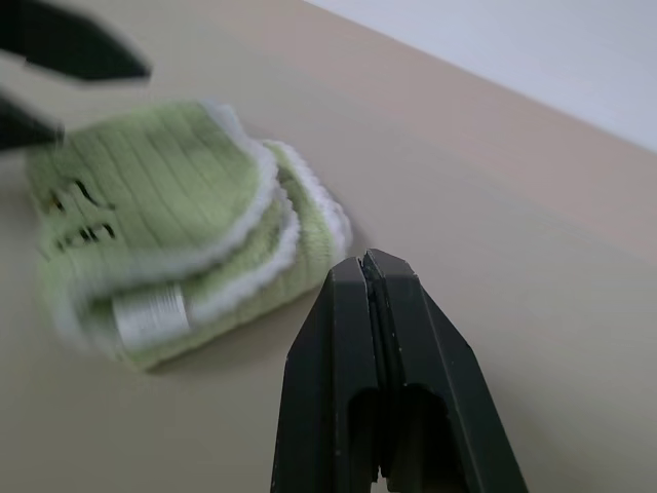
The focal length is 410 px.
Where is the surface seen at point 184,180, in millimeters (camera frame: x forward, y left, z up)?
(202, 70, 33)

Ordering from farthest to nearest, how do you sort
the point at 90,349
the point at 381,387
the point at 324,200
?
the point at 324,200 → the point at 90,349 → the point at 381,387

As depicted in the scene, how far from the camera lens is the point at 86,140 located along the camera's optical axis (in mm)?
216

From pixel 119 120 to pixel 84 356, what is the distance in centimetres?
13.9

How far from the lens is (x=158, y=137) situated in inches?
8.74

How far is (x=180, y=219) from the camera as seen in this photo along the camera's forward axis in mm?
184

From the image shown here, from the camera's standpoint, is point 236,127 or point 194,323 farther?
point 236,127

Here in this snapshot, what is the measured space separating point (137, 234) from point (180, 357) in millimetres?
58

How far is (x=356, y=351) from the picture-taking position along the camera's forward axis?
62mm

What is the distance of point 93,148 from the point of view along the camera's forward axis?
8.37 inches

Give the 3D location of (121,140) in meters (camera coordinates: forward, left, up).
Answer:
(0.218, 0.109, 0.058)

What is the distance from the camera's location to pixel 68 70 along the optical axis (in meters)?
0.180

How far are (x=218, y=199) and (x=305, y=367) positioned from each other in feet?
0.477

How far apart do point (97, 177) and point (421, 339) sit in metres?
0.193

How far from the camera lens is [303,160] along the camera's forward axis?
264mm

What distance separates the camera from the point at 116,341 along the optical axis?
0.156 metres

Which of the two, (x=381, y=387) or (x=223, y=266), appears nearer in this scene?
(x=381, y=387)

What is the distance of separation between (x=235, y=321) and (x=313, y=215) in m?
0.069

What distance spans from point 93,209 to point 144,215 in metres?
0.024

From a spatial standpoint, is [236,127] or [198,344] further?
[236,127]

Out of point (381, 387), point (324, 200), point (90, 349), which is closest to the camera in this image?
point (381, 387)

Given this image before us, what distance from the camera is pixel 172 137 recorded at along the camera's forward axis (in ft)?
0.732

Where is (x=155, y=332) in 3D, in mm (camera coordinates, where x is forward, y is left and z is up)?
(159, 66, -34)
